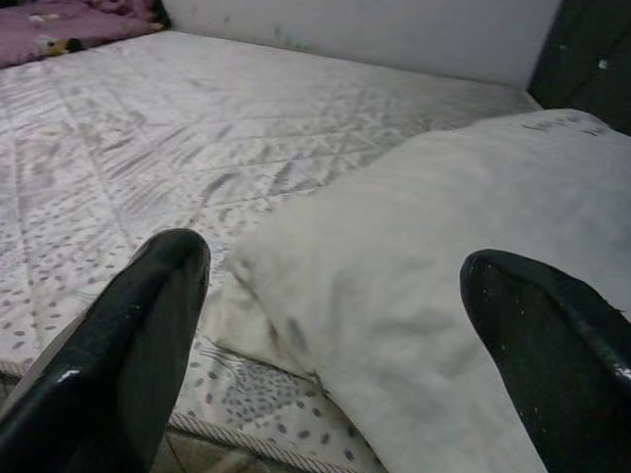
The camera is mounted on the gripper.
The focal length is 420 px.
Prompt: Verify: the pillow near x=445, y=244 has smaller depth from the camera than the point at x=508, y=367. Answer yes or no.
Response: No.

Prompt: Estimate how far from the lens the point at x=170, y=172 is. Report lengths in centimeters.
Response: The camera sees the point at x=170, y=172 at a depth of 61.0 cm.

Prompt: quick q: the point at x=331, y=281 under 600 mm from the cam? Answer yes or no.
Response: Yes.

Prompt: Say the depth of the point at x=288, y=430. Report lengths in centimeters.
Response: The point at x=288, y=430 lies at roughly 31.2 cm from the camera.

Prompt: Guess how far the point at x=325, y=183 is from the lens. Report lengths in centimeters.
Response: The z-distance from the camera to the point at x=325, y=183 is 64.5 cm.

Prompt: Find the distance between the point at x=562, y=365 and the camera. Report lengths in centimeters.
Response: The range from the camera to the point at x=562, y=365 is 6.8 cm.

